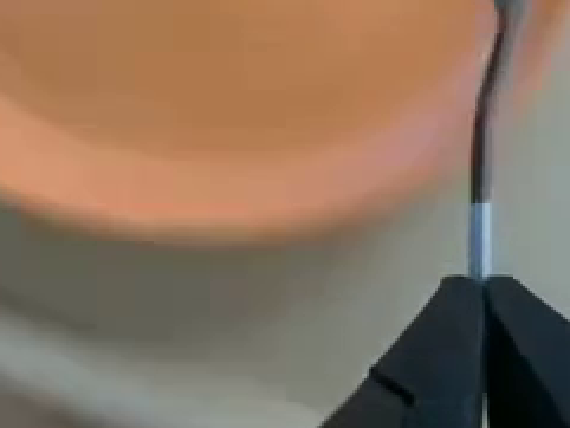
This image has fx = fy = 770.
the point at <244, 417> depth (from camera): 23.6 centimetres.
the tray floor at pixel <235, 313> camera distance: 24.2 centimetres.
depth diff the point at <504, 152> - the point at <452, 334>: 17.8 centimetres.
depth to the point at <372, 185>: 22.6 centimetres.
farther target (the point at <533, 244>, the point at <117, 190>): The point at <533, 244>.
range to the point at <396, 197>: 22.3 centimetres.
d(the point at <372, 185>, the tray floor at pixel <235, 313>): 5.8 centimetres.
measured distance the point at <244, 417> to the point at <533, 244>: 11.0 centimetres.
